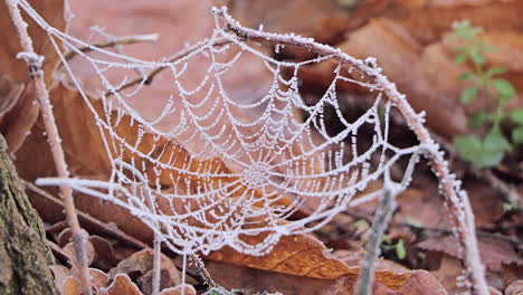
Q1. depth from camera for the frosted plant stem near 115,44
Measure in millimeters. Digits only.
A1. 558

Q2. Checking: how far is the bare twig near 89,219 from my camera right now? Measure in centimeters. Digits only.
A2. 50.1

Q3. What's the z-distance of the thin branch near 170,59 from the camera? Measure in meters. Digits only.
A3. 0.521

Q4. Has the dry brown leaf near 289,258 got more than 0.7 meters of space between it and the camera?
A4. No.

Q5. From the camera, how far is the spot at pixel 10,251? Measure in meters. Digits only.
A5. 0.402

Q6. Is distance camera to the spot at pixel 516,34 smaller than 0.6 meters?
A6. No.

